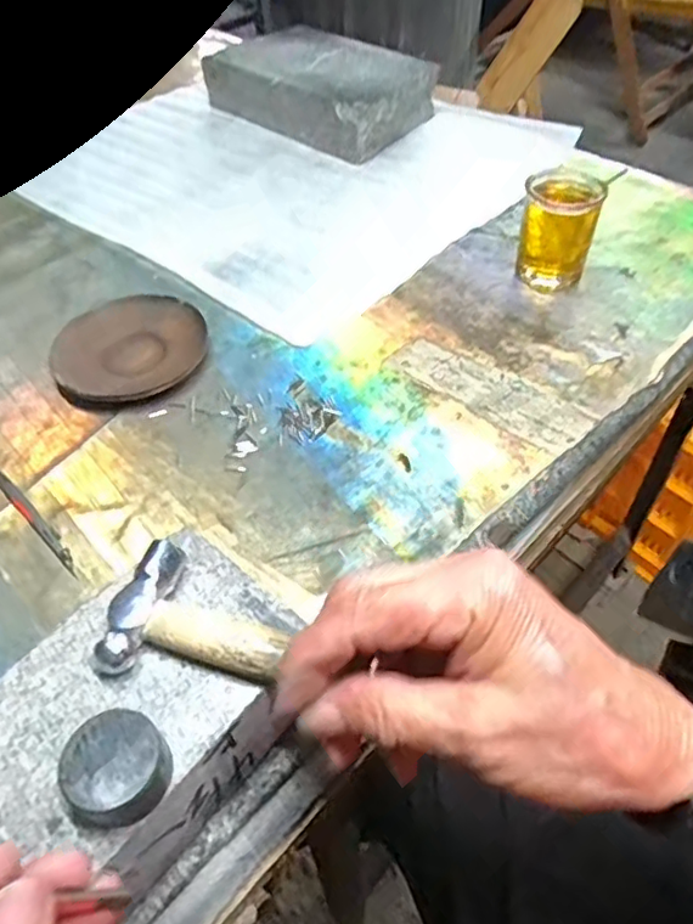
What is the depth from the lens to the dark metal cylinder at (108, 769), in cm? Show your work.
Edge pixels: (115, 708), (115, 828)
Actual span across the view: about 4.6 cm
Apparent span = 828 - 708 = 120 px
Focal length: about 690 px
Distance = focal length * actual span / apparent span = 690 * 4.6 / 120 = 26.4 cm
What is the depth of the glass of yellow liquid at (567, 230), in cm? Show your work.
Edge pixels: (574, 171), (536, 290)
Actual span across the view: about 10.2 cm
Apparent span = sqrt((574 - 536)^2 + (290 - 171)^2) = 125 px
Distance = focal length * actual span / apparent span = 690 * 10.2 / 125 = 56.3 cm
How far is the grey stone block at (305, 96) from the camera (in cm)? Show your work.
Edge pixels: (204, 57), (427, 120)
Actual span across the view: about 27.1 cm
Apparent span = sqrt((427 - 204)^2 + (120 - 57)^2) = 232 px
Distance = focal length * actual span / apparent span = 690 * 27.1 / 232 = 80.6 cm
